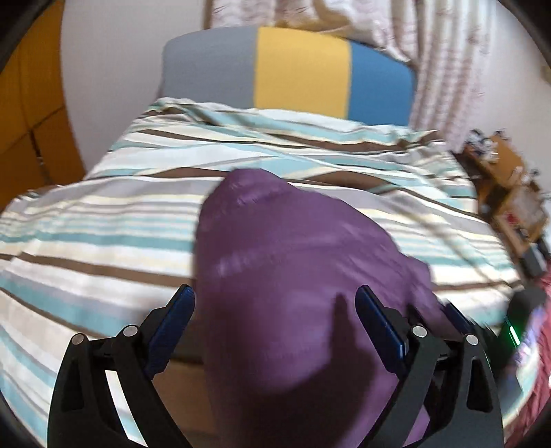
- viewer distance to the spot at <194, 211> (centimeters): 27.8
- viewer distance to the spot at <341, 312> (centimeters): 11.1
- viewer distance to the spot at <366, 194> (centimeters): 33.9
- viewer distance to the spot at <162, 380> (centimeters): 13.8
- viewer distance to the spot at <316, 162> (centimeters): 40.5
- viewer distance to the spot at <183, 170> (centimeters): 36.0
